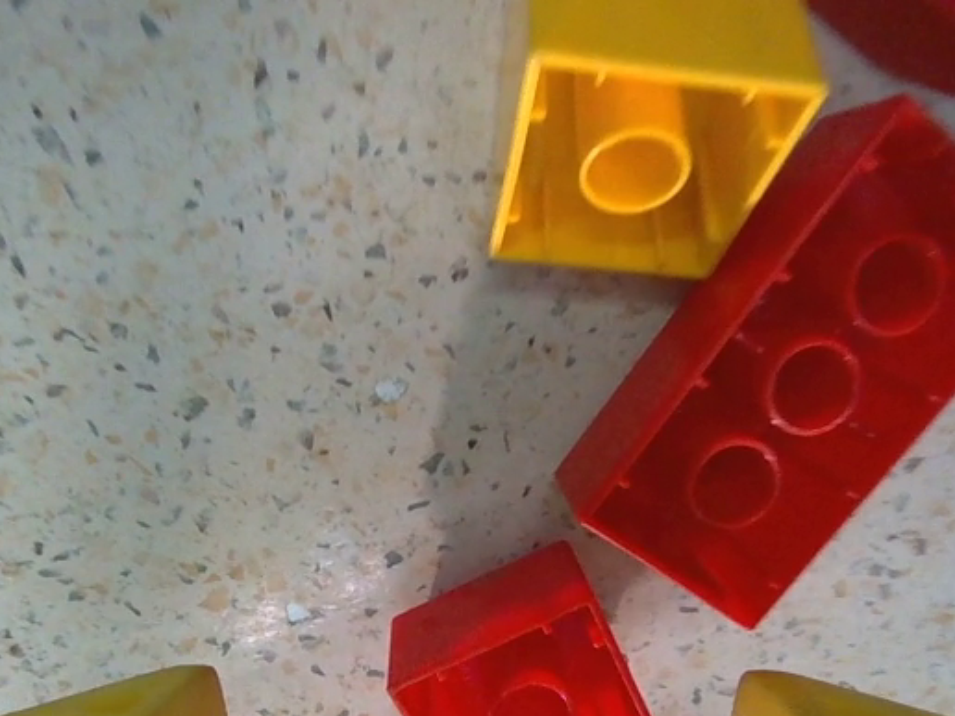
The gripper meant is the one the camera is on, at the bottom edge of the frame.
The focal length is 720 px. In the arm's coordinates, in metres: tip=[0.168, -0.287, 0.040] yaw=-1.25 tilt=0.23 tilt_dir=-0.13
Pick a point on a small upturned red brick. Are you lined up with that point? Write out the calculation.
Small upturned red brick: pixel (522, 689)
Spot straight below the gripper: (467, 652)
Gap right in the image ≈ 0.008 m
Gap up in the image ≈ -0.007 m
Image right, in the arm's axes = (cos(yaw), sin(yaw)) = (cos(-1.25), sin(-1.25)) = (0.315, -0.949)
Image up, in the arm's axes = (-sin(yaw), cos(yaw)) = (0.949, 0.315)
Move = gap right × image right + gap up × image up = 0.008 × (0.315, -0.949) + (-0.007) × (0.949, 0.315) = (-0.004, -0.010) m
Target = tip + move = (0.168, -0.287) + (-0.004, -0.010) = (0.164, -0.297) m
Distance to move = √((-0.004)² + (-0.010)²) = 0.011 m
Lined up (within 0.02 m)? 0.011 < 0.02, so yes
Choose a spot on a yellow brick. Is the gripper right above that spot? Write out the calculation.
Yellow brick: pixel (652, 130)
Spot straight below the gripper: (467, 652)
Gap right in the image ≈ 0.020 m
Gap up in the image ≈ 0.070 m
Image right, in the arm's axes = (cos(yaw), sin(yaw)) = (cos(-1.25), sin(-1.25)) = (0.315, -0.949)
Image up, in the arm's axes = (-sin(yaw), cos(yaw)) = (0.949, 0.315)
Move = gap right × image right + gap up × image up = 0.020 × (0.315, -0.949) + 0.070 × (0.949, 0.315) = (0.073, 0.003) m
Target = tip + move = (0.168, -0.287) + (0.073, 0.003) = (0.241, -0.284) m
Distance to move = √(0.073² + 0.003²) = 0.073 m
Lined up (within 0.02 m)? 0.073 ≥ 0.02, so no
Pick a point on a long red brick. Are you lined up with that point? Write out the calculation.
Long red brick: pixel (809, 361)
Spot straight below the gripper: (467, 652)
Gap right in the image ≈ 0.046 m
Gap up in the image ≈ 0.043 m
Image right, in the arm's axes = (cos(yaw), sin(yaw)) = (cos(-1.25), sin(-1.25)) = (0.315, -0.949)
Image up, in the arm's axes = (-sin(yaw), cos(yaw)) = (0.949, 0.315)
Move = gap right × image right + gap up × image up = 0.046 × (0.315, -0.949) + 0.043 × (0.949, 0.315) = (0.055, -0.030) m
Target = tip + move = (0.168, -0.287) + (0.055, -0.030) = (0.223, -0.317) m
Distance to move = √(0.055² + (-0.030)²) = 0.063 m
Lined up (within 0.02 m)? 0.063 ≥ 0.02, so no
